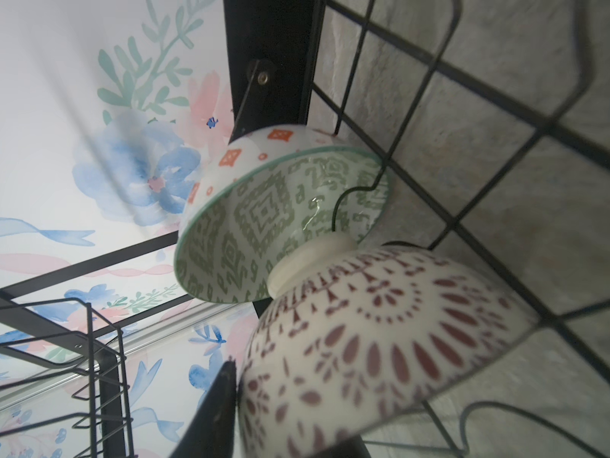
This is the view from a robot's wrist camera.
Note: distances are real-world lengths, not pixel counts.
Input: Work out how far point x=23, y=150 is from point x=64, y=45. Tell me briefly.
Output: As the crow flies, point x=23, y=150 to point x=64, y=45 is 10.1 centimetres.
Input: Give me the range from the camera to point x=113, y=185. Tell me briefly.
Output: The distance between the lens and point x=113, y=185 is 26.4 centimetres.
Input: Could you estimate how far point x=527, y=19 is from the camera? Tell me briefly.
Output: The z-distance from the camera to point x=527, y=19 is 8.3 centimetres.
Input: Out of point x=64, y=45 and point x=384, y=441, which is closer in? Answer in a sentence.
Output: Point x=64, y=45 and point x=384, y=441 differ in depth, and the closer of them is point x=64, y=45.
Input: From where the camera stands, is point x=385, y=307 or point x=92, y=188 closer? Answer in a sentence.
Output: Of point x=385, y=307 and point x=92, y=188, the shallower in depth is point x=385, y=307.
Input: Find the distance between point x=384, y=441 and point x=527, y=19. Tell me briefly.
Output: Point x=384, y=441 and point x=527, y=19 are 25.7 centimetres apart.
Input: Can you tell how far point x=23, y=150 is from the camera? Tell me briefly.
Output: Point x=23, y=150 lies at roughly 19.5 centimetres from the camera.
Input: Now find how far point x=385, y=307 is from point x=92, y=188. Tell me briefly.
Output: The distance separating point x=92, y=188 and point x=385, y=307 is roughly 32.1 centimetres.
